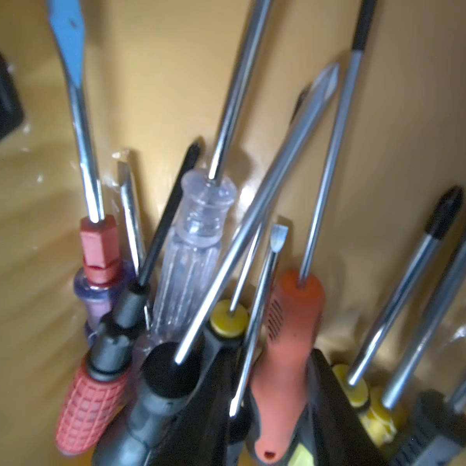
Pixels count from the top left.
> Which direction and how far sideways to align the fingertips with the red handle located at (91,402)? Use a full sentence.
Relative to the jaws, the side-to-side position of the red handle located at (91,402) is 5.9 centimetres left.
> The screwdriver located at (436,435): offset from the fingertips, in the hand frame? Use a full sentence.
For the jaws to reach the screwdriver located at (436,435), they need to travel 5.4 centimetres right, 0.3 centimetres down and 1.7 centimetres back.
> Measure how far the red handle located at (91,402) sits above or below the gripper's centerline in the wrist view. Use a full sentence.
In the wrist view, the vertical jog that puts the tool tip in line with the red handle located at (91,402) is 0.3 centimetres down.
